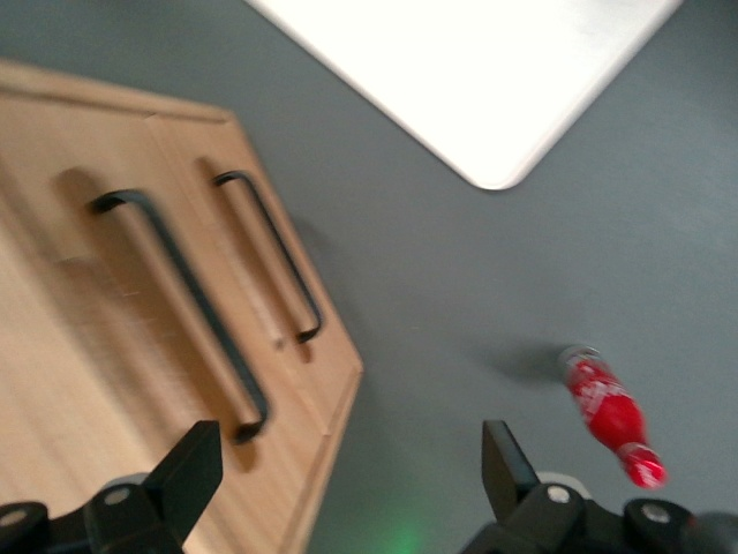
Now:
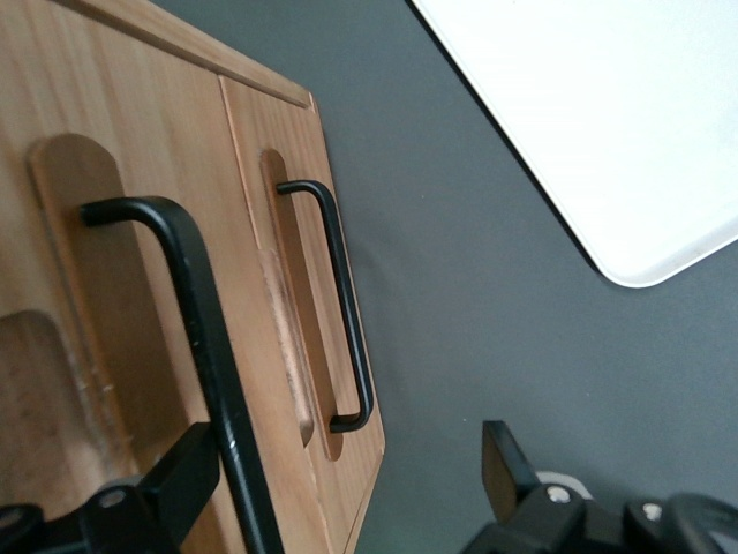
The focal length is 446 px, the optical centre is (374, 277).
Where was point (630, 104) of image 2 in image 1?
[457, 54]
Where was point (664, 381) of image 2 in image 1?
[549, 253]
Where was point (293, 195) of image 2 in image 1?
[227, 185]
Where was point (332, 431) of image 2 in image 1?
[300, 342]
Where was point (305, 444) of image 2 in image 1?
[278, 350]
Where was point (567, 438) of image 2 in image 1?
[494, 318]
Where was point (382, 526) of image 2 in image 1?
[381, 432]
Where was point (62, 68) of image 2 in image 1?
[57, 136]
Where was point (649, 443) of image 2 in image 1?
[554, 304]
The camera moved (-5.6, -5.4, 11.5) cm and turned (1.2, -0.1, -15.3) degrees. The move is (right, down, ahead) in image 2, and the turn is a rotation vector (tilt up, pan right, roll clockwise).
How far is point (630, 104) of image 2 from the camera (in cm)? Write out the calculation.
In image 1: (457, 54)
Lens distortion: small
With the camera's turn undone = (457, 54) rotated by (-1.2, 0.1, 15.3) degrees = (511, 95)
Shift in x = 511 - 630 = -119 px
Pixels from centre = 511 - 374 = 137 px
Depth = (focal length * move right - pixels from centre * move ahead) / shift = (446 * (-5.6) - 137 * 11.5) / (-119) = (-2497.6 - 1575.5) / (-119) = -4073.1 / (-119) = 34.2 cm
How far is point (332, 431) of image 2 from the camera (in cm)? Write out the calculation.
In image 1: (300, 342)
Lens distortion: small
With the camera's turn undone = (300, 342) rotated by (-1.2, 0.1, 15.3) degrees = (285, 330)
Shift in y = 330 - 431 = -101 px
Pixels from centre = 330 - 277 = 53 px
Depth = (focal length * move down - pixels from centre * move ahead) / shift = (446 * (-5.4) - 53 * 11.5) / (-101) = (-2408.4 - 609.5) / (-101) = -3017.9 / (-101) = 29.9 cm
